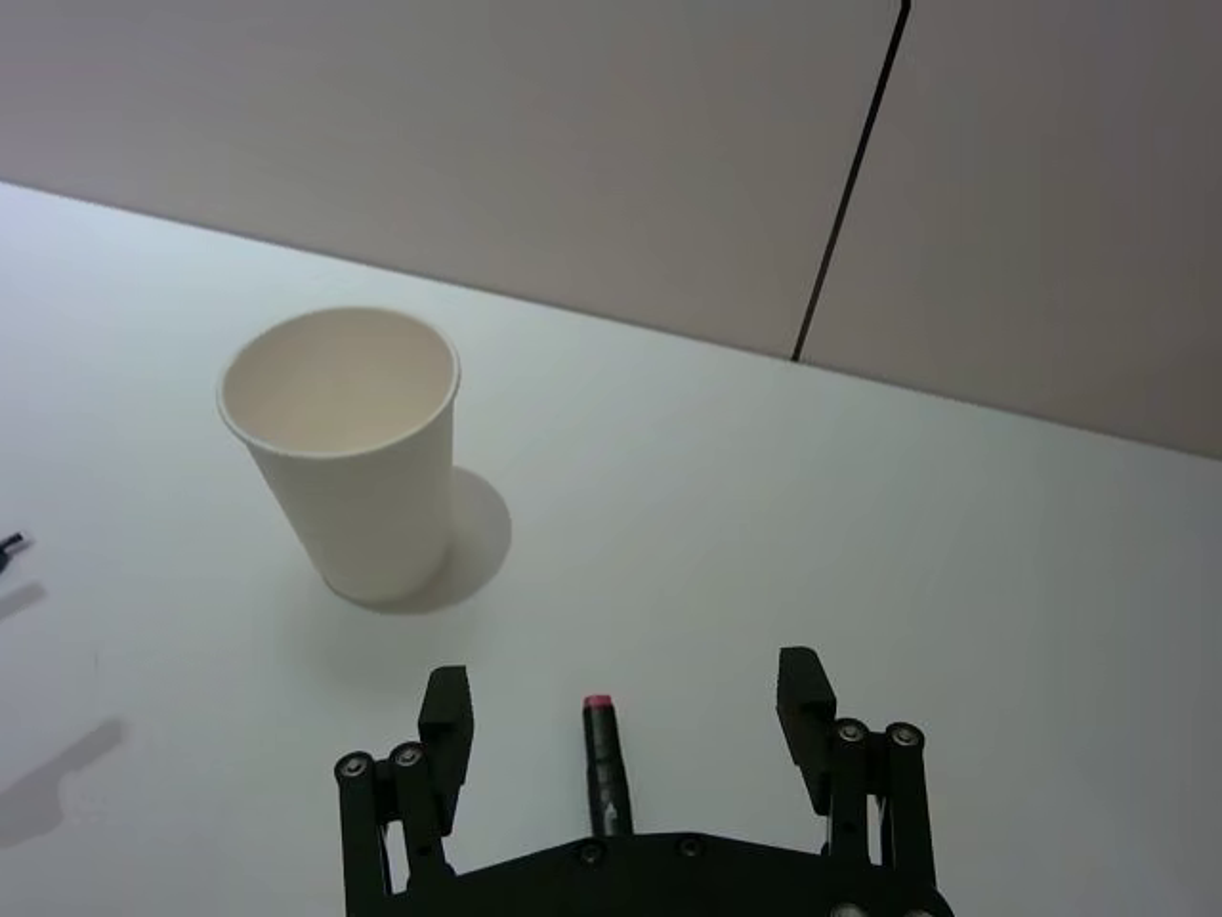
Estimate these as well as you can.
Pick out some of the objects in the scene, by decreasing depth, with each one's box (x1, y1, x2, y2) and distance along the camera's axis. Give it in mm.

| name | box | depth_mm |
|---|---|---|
| white paper cup | [218, 308, 460, 604] | 341 |
| black marker | [582, 695, 632, 837] | 289 |

